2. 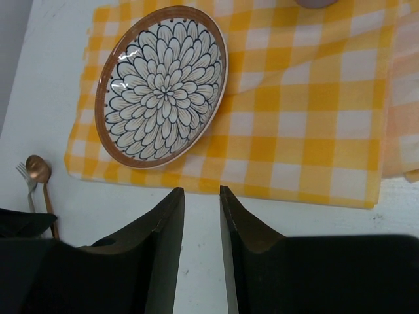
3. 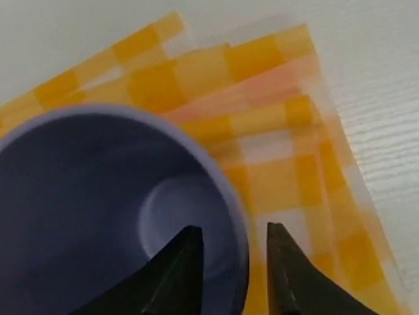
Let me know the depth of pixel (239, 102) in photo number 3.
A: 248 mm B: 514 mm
A
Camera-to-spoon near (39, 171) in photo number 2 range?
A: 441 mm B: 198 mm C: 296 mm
A
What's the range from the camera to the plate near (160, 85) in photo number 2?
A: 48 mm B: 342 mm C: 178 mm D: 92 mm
B
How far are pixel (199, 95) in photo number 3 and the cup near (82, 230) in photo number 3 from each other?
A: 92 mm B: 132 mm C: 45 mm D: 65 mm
A
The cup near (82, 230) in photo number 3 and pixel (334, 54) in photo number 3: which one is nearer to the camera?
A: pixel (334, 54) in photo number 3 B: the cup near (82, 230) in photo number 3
B
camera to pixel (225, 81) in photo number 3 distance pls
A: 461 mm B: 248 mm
B
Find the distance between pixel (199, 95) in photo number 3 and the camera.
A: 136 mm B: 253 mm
B
